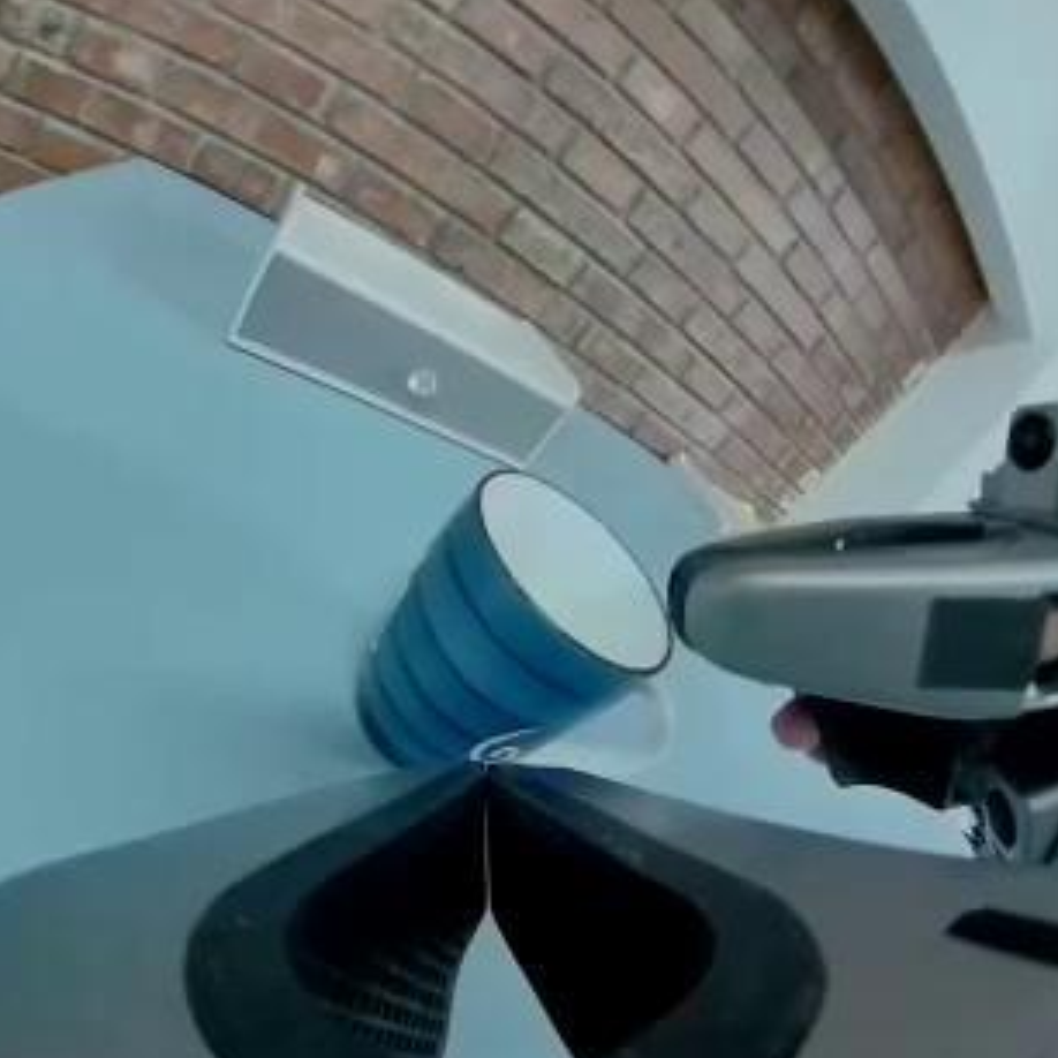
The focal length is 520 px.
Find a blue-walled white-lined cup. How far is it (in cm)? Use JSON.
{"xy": [527, 617], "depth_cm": 12.0}
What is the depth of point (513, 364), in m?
0.360
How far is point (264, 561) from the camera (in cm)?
20.0
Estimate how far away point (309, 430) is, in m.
0.285
